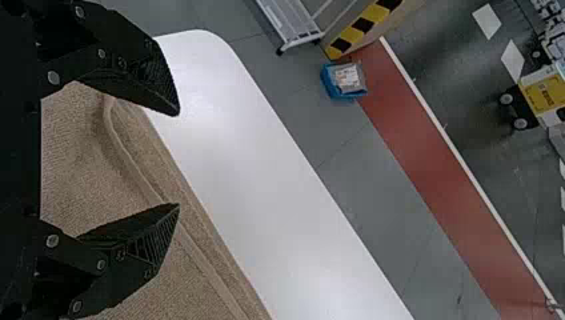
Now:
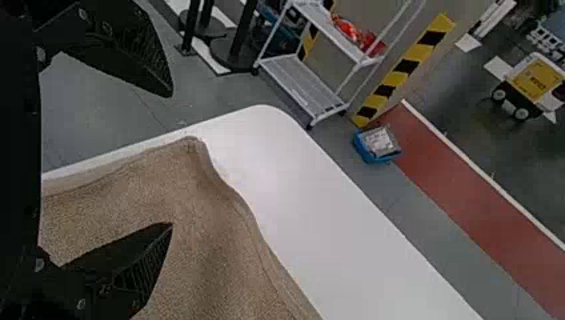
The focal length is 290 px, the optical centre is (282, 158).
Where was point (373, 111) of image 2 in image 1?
[348, 45]
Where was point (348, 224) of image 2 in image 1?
[265, 159]
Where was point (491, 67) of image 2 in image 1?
[478, 16]
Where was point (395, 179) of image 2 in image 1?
[354, 117]
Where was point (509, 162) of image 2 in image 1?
[464, 116]
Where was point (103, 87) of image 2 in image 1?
out of view
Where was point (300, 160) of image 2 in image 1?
[231, 94]
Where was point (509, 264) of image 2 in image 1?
[434, 204]
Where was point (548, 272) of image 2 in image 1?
[462, 213]
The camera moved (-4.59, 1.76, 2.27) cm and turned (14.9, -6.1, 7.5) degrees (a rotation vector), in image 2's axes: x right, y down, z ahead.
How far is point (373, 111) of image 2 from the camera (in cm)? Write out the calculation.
Match in image 1: (348, 45)
Lens distortion: small
Without the rotation = (348, 45) rotated by (-14.9, 6.1, -7.5) degrees = (366, 114)
Disparity in x = 366 - 373 = -7 px, too small to triangulate
Estimated depth ≈ 190.7 cm
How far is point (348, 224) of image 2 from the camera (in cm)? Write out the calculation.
Match in image 1: (265, 159)
Lens distortion: small
Without the rotation = (265, 159) rotated by (-14.9, 6.1, -7.5) degrees = (301, 236)
Disparity in x = 301 - 348 = -47 px
Pixels from centre = 301 - 282 = 19 px
Depth = (focal length * move right - pixels from centre * move ahead) / disparity = (290 * (-4.59) - 19 * 2.27) / (-47) = (-1331.1 - 43.13) / (-47) = -1374.23 / (-47) = 29.2 cm
